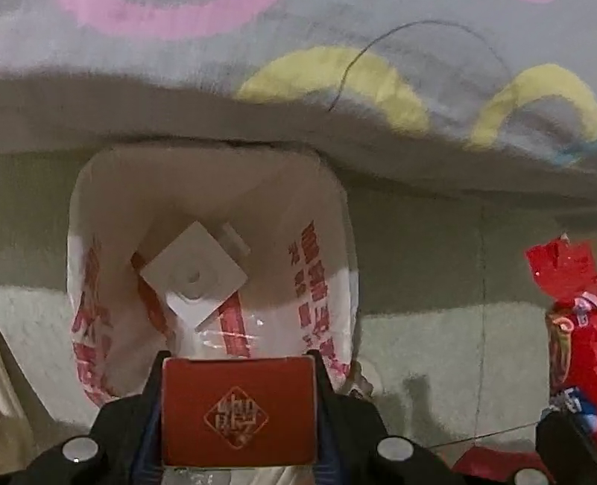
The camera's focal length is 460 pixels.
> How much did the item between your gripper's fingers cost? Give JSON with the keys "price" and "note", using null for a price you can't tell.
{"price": null, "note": "I can't tell what it cost from this photo."}
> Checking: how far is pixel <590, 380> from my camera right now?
That's 10.0 centimeters.
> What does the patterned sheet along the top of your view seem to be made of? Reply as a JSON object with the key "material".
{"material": "fabric"}
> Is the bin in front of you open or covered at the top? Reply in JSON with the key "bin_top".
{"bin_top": "open"}
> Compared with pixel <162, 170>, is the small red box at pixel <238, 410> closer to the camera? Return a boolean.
true
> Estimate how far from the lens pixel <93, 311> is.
Approximately 33.3 centimeters.
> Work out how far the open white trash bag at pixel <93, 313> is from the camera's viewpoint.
I'd estimate 33.3 centimeters.
